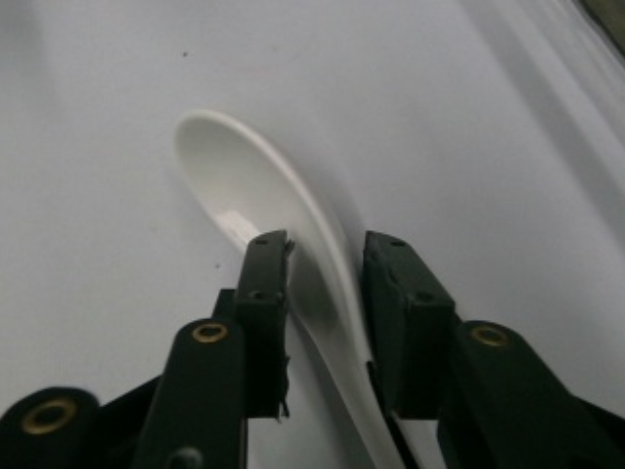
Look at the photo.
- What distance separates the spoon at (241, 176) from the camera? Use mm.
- Approx. 104 millimetres
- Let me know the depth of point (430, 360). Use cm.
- Approx. 7.0 centimetres
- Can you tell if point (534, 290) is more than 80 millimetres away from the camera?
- Yes
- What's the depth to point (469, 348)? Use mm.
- Approx. 65 millimetres
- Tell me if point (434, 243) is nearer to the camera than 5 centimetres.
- No
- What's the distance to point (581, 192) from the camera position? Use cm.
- Approx. 11.9 centimetres
